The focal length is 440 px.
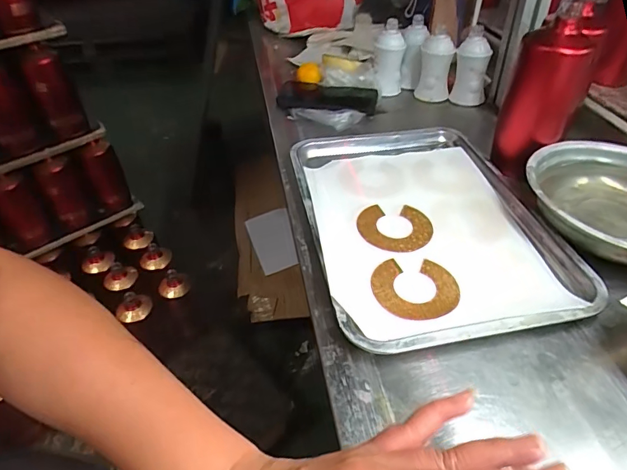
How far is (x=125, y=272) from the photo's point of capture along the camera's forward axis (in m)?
1.084

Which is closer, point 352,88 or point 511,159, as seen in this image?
point 511,159

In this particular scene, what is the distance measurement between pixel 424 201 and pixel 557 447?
0.293 metres

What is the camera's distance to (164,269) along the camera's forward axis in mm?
1080

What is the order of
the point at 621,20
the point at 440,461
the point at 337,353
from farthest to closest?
the point at 621,20 → the point at 337,353 → the point at 440,461

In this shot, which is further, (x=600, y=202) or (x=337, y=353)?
(x=600, y=202)

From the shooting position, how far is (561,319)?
1.251ft

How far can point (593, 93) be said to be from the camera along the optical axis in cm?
69.7

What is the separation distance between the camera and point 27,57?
3.034 feet

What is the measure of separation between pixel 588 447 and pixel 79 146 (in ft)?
3.674

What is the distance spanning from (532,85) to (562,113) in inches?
2.12

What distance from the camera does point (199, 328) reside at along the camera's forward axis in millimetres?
1169

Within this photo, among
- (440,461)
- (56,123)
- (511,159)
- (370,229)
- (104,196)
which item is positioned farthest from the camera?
(104,196)

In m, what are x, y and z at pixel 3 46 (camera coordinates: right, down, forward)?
(-0.625, -0.382, 0.895)

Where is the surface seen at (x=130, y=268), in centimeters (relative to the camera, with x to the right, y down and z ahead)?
(-44.4, 8.0, 108.7)

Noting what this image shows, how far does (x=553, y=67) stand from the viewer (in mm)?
491

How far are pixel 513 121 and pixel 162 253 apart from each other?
2.800 ft

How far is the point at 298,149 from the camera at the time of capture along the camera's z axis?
59.4 cm

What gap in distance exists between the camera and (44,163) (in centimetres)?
104.0

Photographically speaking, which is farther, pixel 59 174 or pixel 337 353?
pixel 59 174

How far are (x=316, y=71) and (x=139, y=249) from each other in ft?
2.154

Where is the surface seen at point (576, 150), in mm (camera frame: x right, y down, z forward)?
(328, -106, 533)

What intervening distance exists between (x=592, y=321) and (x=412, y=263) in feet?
0.560
